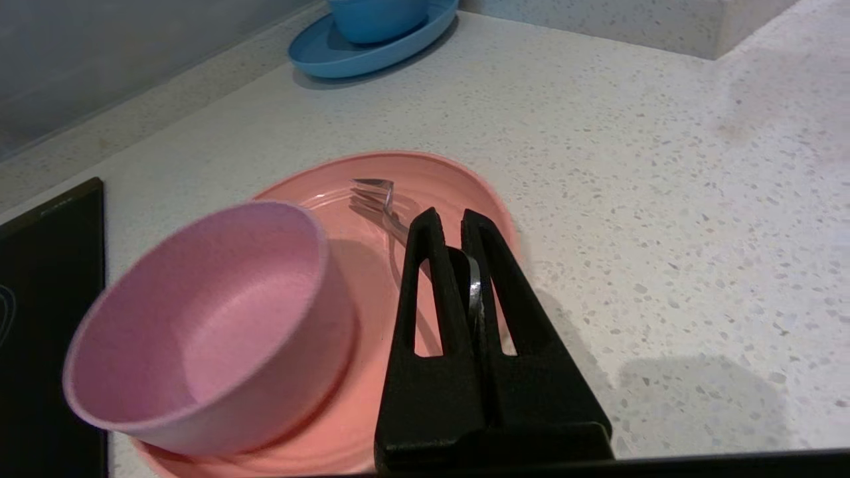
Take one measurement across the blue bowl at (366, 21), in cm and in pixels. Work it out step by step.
Actual size ≈ 9.9 cm
Opposite edges: (335, 21), (422, 21)
Size in pixels = 422 − 335 = 87 px
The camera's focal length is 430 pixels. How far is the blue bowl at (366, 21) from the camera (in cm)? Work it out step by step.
Distance = focal length × actual size / size in pixels = 430 × 9.9 / 87 = 48.9 cm
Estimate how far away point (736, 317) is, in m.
0.19
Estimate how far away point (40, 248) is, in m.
0.38
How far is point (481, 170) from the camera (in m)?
0.30
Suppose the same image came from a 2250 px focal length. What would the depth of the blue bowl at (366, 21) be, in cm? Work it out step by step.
Distance = focal length × actual size / size in pixels = 2250 × 9.9 / 87 = 256.0 cm
